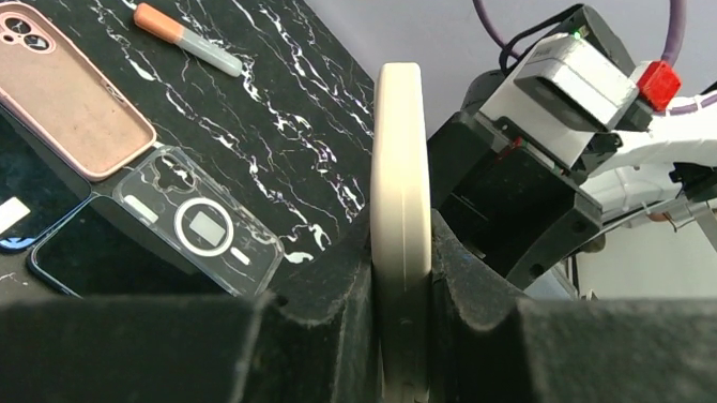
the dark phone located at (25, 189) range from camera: 31.5 cm
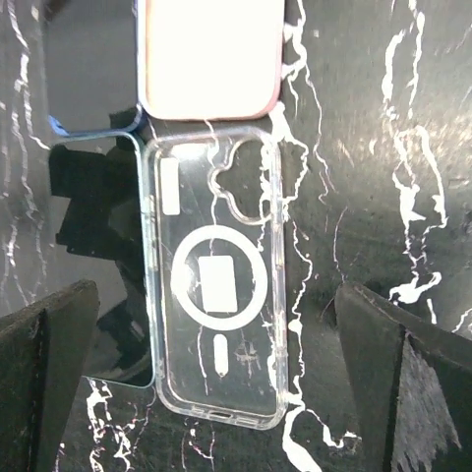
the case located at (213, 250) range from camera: 22.8 cm
